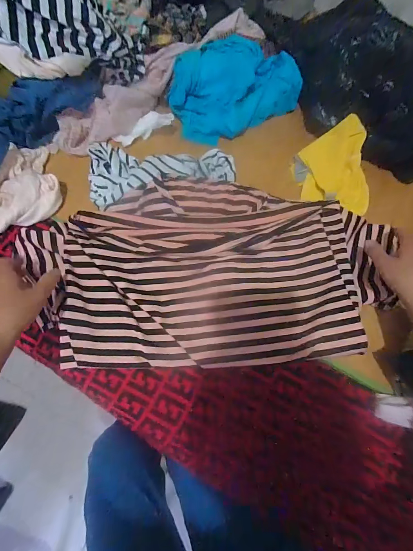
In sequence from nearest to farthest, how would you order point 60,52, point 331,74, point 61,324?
point 61,324 → point 60,52 → point 331,74

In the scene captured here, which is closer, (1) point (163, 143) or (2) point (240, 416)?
(2) point (240, 416)

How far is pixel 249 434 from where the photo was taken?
0.40 metres

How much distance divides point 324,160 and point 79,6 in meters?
0.47

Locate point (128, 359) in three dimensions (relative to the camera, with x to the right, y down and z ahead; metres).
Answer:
(-0.114, 0.122, 0.395)

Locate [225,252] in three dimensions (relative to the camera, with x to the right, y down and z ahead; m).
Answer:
(0.031, -0.037, 0.444)

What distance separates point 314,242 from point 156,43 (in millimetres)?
478

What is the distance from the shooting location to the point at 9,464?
32.27 inches

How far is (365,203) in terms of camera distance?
0.51 metres

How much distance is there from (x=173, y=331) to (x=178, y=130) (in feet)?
1.37

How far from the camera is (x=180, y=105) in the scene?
54.2 cm

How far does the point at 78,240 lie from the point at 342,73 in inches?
22.44

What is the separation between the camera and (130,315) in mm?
407

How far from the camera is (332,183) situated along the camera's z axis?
50.4 centimetres

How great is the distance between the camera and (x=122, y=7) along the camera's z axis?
1.523ft

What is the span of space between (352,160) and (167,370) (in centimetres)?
48.9

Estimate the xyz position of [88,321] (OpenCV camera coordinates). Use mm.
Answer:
(-172, 66, 394)

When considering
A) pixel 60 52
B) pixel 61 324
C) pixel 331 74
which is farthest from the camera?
pixel 331 74

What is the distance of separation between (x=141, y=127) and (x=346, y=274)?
1.552 ft

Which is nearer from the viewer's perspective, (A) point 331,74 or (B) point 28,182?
(B) point 28,182

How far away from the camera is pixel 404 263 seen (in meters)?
0.37

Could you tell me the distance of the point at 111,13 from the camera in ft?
1.52

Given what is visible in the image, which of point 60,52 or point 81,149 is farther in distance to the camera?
point 81,149
